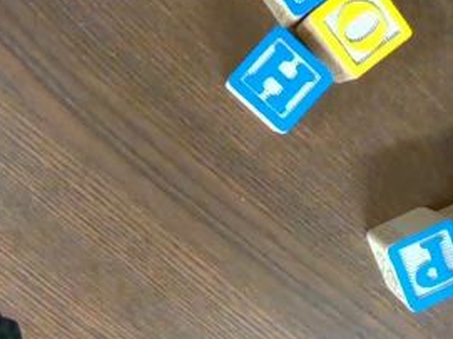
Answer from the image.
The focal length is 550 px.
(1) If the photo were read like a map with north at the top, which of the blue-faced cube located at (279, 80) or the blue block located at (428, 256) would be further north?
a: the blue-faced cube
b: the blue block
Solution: a
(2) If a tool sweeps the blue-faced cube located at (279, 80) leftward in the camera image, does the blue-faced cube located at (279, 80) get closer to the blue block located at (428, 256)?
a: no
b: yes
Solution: a
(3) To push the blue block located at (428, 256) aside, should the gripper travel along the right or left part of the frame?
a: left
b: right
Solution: b
